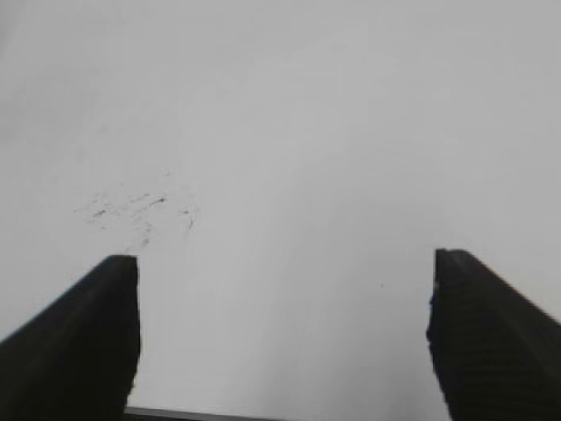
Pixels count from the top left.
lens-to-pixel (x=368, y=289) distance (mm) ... 379
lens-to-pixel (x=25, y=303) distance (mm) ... 377
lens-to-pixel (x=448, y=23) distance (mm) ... 517
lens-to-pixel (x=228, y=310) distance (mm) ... 373
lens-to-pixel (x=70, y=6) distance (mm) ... 532
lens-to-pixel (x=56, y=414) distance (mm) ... 83
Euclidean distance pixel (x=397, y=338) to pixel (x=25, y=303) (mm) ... 233
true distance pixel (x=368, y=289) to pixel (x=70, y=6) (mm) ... 377
